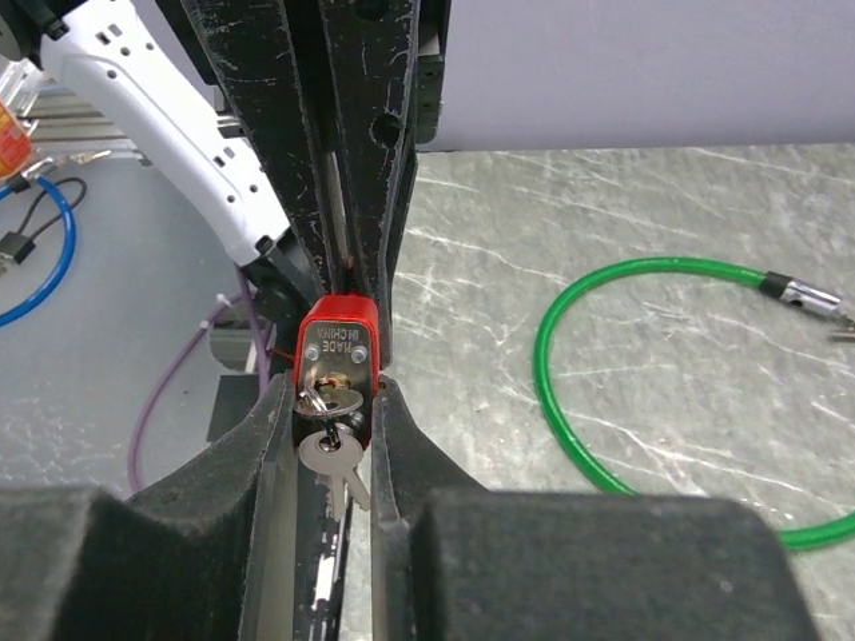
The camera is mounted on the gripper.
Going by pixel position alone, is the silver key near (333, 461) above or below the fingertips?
The silver key near (333, 461) appears below the fingertips in the photo.
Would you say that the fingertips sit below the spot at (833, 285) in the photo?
Yes.
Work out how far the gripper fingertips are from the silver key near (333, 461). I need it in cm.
Around 2.7 cm to the silver key near (333, 461).
